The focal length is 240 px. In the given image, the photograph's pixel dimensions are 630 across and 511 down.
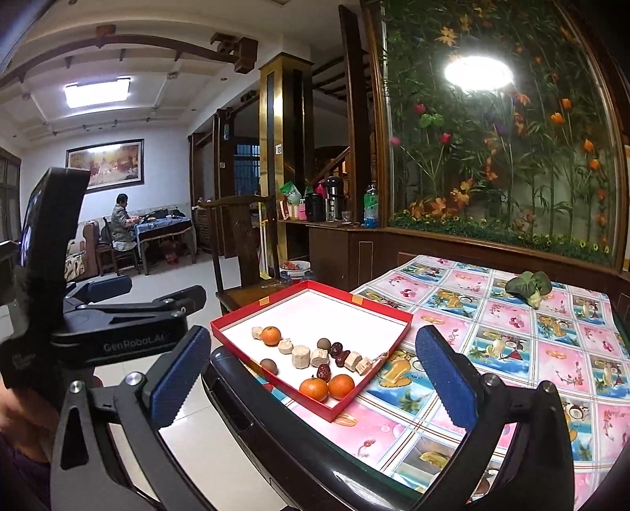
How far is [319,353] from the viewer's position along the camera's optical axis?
1.053 feet

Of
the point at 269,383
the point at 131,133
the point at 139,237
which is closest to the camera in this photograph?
the point at 269,383

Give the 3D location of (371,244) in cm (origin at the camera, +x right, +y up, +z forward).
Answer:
(42.8, 10.5, 171.4)

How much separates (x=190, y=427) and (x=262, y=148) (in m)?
2.52

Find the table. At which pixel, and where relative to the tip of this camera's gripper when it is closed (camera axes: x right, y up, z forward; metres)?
(511, 334), offset (0.393, -0.113, 0.212)

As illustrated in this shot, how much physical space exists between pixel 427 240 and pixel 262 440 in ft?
4.91

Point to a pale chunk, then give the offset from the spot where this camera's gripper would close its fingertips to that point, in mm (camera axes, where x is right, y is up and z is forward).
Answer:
[257,333], offset (-91, -85, 250)

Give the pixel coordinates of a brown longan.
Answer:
(323, 344)

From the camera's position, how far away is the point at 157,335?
0.10 meters

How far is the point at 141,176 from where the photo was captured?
3.85 meters

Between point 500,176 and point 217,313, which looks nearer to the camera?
point 500,176

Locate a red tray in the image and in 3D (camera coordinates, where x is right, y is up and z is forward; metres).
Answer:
(370, 306), at (0.116, -0.096, 0.472)

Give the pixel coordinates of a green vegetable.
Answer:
[527,287]

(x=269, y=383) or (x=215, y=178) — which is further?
(x=215, y=178)

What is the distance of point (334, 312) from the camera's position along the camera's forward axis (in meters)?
0.48

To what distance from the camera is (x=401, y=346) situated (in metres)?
0.37

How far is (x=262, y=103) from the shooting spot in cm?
221.1

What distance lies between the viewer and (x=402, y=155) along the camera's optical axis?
1.52 metres

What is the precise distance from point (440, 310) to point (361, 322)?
19.2 centimetres

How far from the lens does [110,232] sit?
280.7 cm

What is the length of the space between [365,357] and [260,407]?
0.17 metres

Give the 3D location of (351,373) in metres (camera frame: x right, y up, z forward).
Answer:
(0.055, -0.161, 0.312)
